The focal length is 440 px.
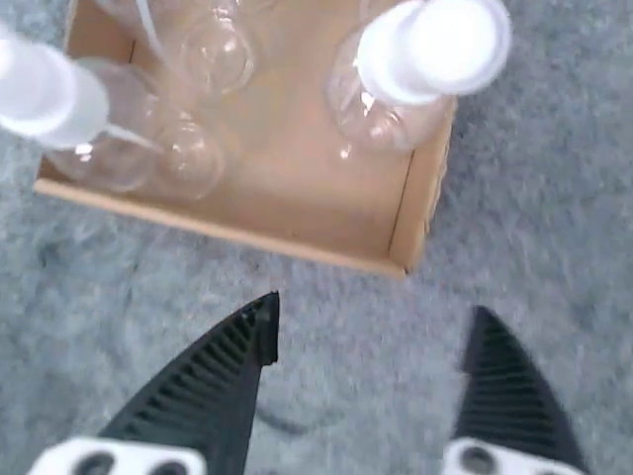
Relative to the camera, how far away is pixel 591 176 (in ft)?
0.742

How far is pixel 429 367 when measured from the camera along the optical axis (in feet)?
0.759

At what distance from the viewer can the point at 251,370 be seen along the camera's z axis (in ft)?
0.346

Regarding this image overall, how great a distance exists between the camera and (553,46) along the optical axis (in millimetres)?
226

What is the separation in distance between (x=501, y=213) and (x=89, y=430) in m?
0.242

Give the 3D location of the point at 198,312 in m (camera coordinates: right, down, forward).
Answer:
(-0.067, 0.039, 0.234)

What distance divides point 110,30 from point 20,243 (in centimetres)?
12.0

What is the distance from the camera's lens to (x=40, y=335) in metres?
0.235

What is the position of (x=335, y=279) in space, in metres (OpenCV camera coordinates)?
(0.005, 0.022, 0.232)

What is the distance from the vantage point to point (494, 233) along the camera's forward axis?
229 mm

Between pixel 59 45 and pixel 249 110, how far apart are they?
110 mm

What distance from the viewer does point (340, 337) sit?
0.762ft

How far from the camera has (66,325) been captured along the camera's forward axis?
0.234m

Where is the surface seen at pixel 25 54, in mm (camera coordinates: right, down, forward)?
(-65, -39, 95)

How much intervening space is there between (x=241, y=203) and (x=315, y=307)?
0.217 feet

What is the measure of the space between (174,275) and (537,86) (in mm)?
210

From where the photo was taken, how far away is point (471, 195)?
0.229 meters

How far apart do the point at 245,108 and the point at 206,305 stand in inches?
4.11
